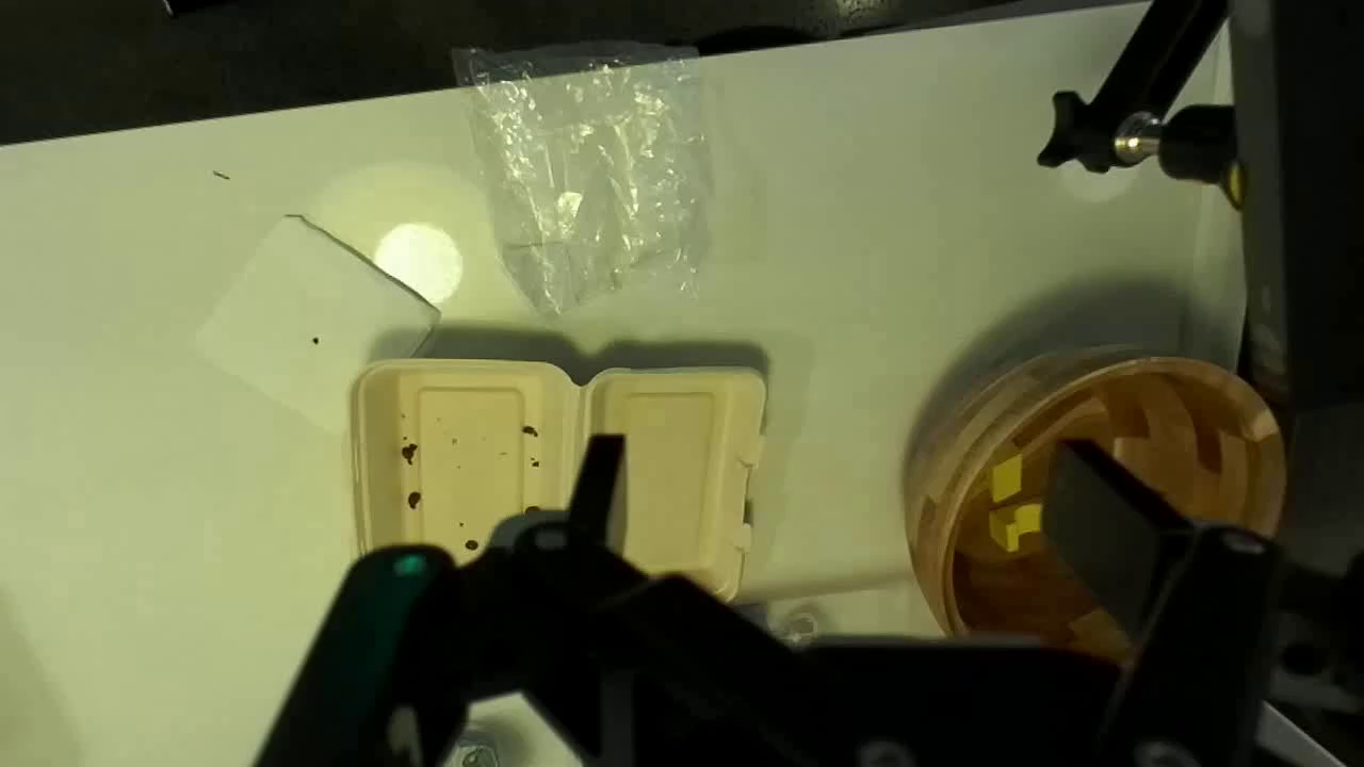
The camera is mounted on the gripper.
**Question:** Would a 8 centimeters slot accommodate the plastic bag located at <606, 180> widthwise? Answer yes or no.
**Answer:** no

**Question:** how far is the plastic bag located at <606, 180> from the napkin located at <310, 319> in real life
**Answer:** Estimated: 23.4 centimeters.

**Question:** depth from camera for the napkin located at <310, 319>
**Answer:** 55.9 centimeters or so.

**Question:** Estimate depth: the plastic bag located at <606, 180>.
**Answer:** Its depth is about 56.5 centimeters.

